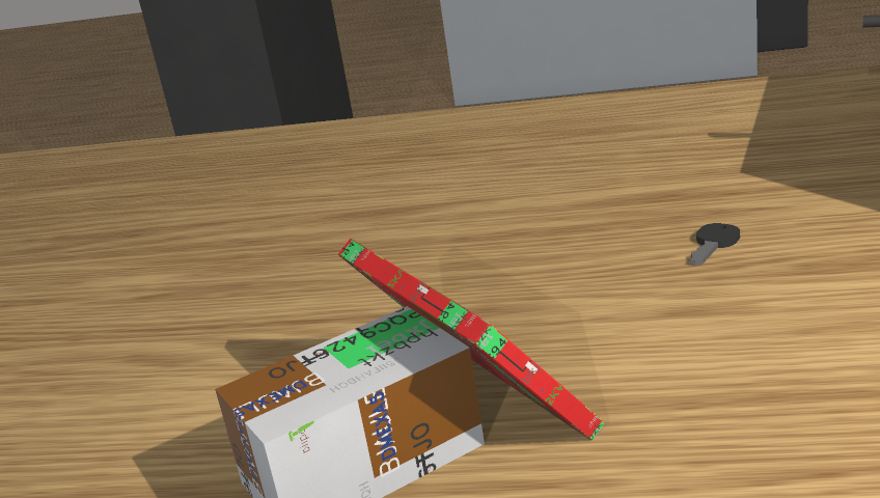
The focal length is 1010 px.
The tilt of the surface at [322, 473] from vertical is 0°.
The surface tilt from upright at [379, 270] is 55°.
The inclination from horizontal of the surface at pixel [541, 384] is 90°.
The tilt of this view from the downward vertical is 65°.
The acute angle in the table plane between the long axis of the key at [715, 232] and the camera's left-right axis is 54°.
